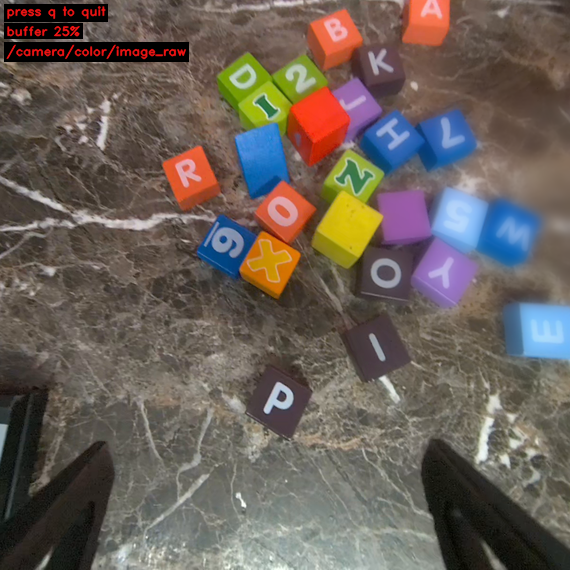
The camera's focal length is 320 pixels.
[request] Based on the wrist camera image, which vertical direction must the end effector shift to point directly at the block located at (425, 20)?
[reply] Up
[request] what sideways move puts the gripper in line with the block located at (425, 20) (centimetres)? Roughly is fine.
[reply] 12 cm right
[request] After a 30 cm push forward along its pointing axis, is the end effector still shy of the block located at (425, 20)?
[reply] No
